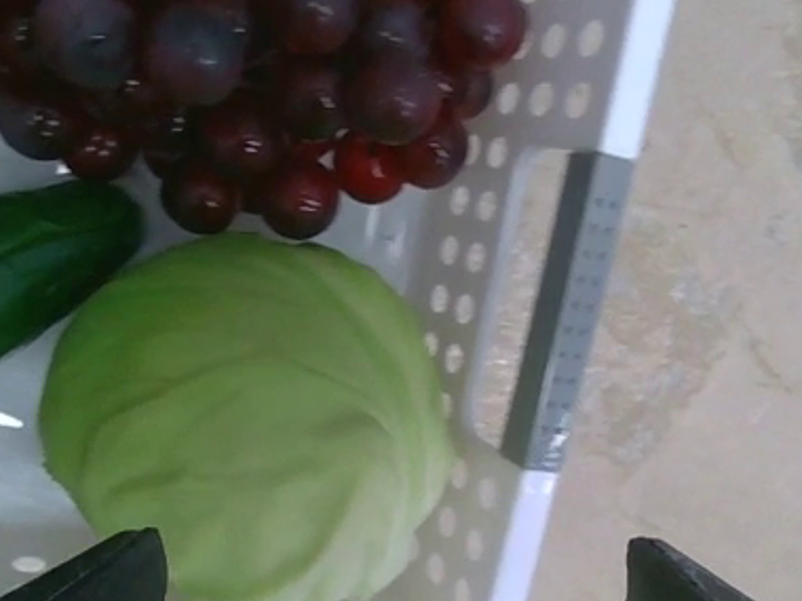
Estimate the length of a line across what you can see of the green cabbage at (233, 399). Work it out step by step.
Real size ≈ 9.0 cm
Edge pixels: (95, 297), (412, 532)
Apparent size = √((412 - 95)² + (532 - 297)²) = 395 px
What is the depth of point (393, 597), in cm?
26.1
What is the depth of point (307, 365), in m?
0.196
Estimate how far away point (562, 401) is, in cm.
23.0
